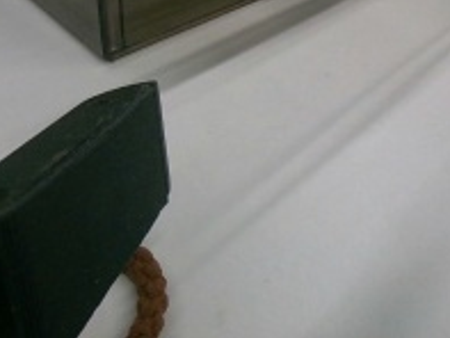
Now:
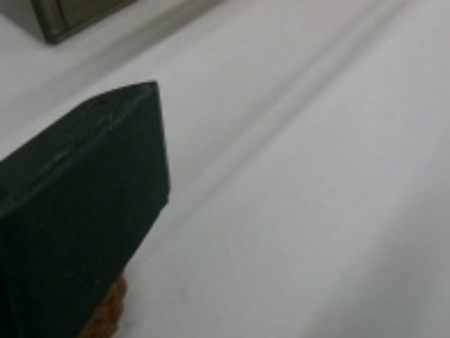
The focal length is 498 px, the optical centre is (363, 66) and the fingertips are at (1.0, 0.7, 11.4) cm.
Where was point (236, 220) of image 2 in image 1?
[277, 248]
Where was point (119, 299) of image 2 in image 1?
[160, 313]
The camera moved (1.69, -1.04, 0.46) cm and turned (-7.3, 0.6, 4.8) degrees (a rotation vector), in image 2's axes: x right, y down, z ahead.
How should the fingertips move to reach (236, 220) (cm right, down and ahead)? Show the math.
Match in image 1: (277, 248)
Lens distortion: small
Without the rotation = (277, 248) rotated by (7.3, -0.6, -4.8) degrees = (287, 186)
Disparity in x = 287 - 236 = 51 px
Pixels from centre = 287 - 363 = -76 px
Depth = (focal length * move right - pixels from centre * move ahead) / disparity = (498 * 1.69 - (-76) * 0.46) / 51 = (841.62 - (-34.96)) / 51 = 876.58 / 51 = 17.2 cm
Right of the camera = (x - centre x) * depth / focal length = (236 - 363) * 17.2 / 498 = -4.4 cm
Down from the camera = (y - centre y) * depth / focal length = (220 - 66) * 17.2 / 498 = 5.3 cm
From the fingertips = (right, down, depth) - fingertips = (-4.4, 5.3, 17.2) - (1.0, 0.7, 11.4) = (-5.4, 4.6, 5.8) cm
Between the fingers? no
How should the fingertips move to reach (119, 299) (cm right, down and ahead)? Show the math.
Match in image 1: (160, 313)
Lens distortion: small
Without the rotation = (160, 313) rotated by (7.3, -0.6, -4.8) degrees = (183, 254)
Disparity in x = 183 - 119 = 64 px
Pixels from centre = 183 - 363 = -180 px
Depth = (focal length * move right - pixels from centre * move ahead) / disparity = (498 * 1.69 - (-180) * 0.46) / 64 = (841.62 - (-82.8)) / 64 = 924.42 / 64 = 14.4 cm
Right of the camera = (x - centre x) * depth / focal length = (119 - 363) * 14.4 / 498 = -7.1 cm
Down from the camera = (y - centre y) * depth / focal length = (299 - 66) * 14.4 / 498 = 6.7 cm
From the fingertips = (right, down, depth) - fingertips = (-7.1, 6.7, 14.4) - (1.0, 0.7, 11.4) = (-8.1, 6.0, 3.0) cm
Between the fingers? no
